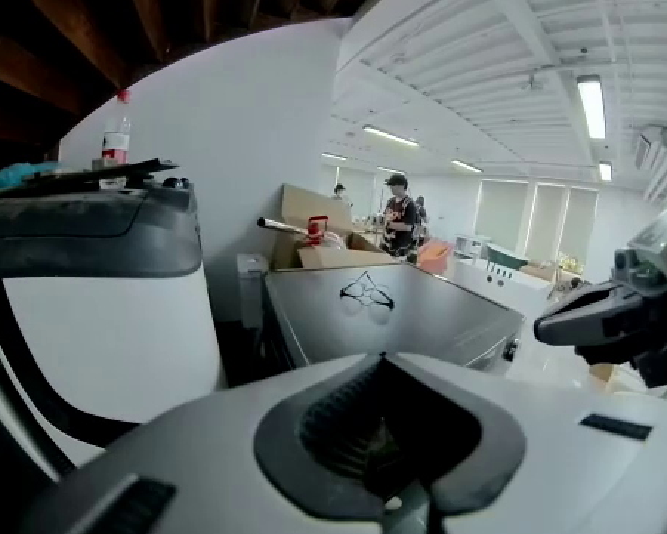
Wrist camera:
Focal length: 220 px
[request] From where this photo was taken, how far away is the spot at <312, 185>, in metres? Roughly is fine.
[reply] Approximately 1.70 metres
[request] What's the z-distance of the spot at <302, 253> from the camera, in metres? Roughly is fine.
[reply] Approximately 0.99 metres
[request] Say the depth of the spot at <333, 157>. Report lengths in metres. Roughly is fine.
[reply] Approximately 5.38 metres
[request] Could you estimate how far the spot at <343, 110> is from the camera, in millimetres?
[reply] Approximately 3555 millimetres
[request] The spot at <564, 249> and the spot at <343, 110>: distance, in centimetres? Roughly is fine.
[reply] Approximately 621 centimetres
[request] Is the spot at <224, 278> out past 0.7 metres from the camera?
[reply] Yes
